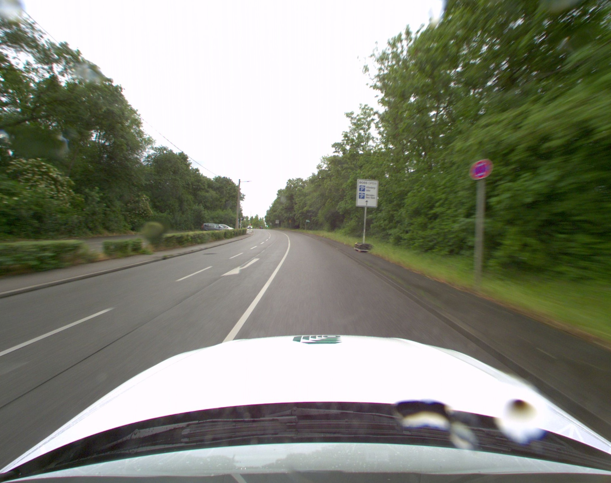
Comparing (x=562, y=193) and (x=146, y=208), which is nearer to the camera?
(x=562, y=193)

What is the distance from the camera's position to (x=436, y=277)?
7.99 meters

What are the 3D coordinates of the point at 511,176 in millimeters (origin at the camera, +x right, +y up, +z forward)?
(6059, 1899, 8267)

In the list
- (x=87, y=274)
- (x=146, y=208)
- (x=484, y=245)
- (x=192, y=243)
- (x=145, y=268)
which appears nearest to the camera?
(x=87, y=274)

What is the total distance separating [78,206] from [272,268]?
91.0ft

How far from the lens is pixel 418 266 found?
31.2 ft

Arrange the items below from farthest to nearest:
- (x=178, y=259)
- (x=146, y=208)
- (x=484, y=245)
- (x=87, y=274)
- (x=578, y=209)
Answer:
(x=146, y=208) > (x=178, y=259) > (x=484, y=245) > (x=87, y=274) > (x=578, y=209)

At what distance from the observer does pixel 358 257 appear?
1332 cm

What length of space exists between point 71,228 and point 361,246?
1037 inches

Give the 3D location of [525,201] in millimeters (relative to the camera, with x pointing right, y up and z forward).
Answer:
(6463, 1153, 8284)

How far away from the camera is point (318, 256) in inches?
575

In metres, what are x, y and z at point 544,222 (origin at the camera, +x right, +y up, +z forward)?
(6.81, 0.55, 8.04)

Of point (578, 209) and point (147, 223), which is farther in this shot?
point (147, 223)

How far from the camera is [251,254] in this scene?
53.1 ft

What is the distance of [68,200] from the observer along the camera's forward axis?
27275 millimetres

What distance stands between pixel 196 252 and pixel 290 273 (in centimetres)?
1089

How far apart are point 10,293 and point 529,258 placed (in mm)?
13125

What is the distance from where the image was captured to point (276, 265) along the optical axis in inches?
453

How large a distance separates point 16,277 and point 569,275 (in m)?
14.5

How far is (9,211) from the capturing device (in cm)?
2068

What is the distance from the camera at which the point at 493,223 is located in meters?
8.54

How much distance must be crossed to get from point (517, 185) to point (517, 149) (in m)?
1.14
